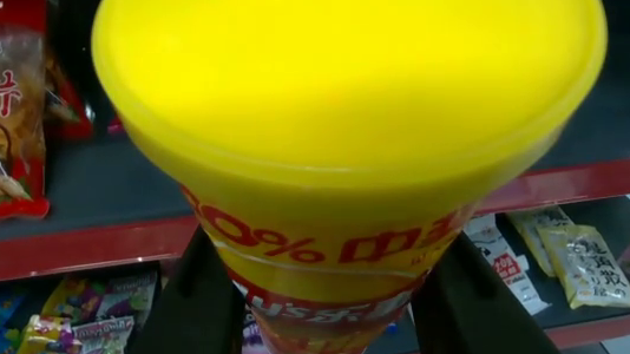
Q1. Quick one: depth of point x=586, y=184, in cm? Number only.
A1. 40.3

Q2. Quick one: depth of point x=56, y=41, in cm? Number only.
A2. 47.9

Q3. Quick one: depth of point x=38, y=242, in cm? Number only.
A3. 33.5

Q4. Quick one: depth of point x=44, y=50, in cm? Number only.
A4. 43.1

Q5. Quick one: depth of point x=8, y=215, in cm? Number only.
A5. 34.8

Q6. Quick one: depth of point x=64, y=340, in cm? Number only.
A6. 65.7

